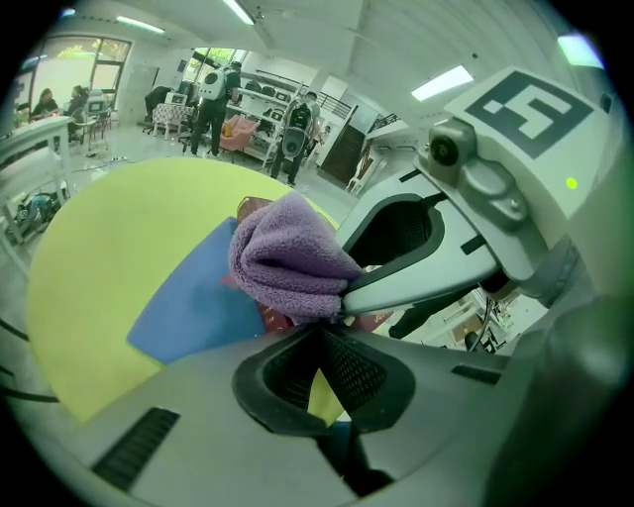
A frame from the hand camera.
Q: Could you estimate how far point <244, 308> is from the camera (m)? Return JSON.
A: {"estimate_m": 0.131}
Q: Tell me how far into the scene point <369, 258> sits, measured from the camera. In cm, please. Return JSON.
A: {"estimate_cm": 13.2}
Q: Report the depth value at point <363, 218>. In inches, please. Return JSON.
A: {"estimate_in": 4.8}
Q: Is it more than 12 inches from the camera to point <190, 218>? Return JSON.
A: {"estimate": false}
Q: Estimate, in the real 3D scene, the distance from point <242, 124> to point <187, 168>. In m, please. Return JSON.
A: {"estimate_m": 3.562}
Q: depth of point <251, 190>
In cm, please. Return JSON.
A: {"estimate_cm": 34.4}
